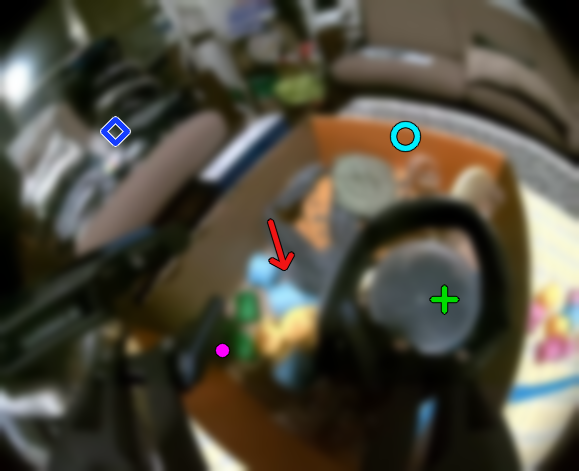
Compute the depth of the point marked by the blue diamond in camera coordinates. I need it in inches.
22.2
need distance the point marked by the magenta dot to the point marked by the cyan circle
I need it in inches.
11.2
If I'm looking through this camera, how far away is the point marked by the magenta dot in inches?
7.8
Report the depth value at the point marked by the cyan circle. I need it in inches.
7.3
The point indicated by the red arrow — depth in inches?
7.6
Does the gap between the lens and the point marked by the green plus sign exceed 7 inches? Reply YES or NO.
NO
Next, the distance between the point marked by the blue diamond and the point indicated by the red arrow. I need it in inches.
32.6
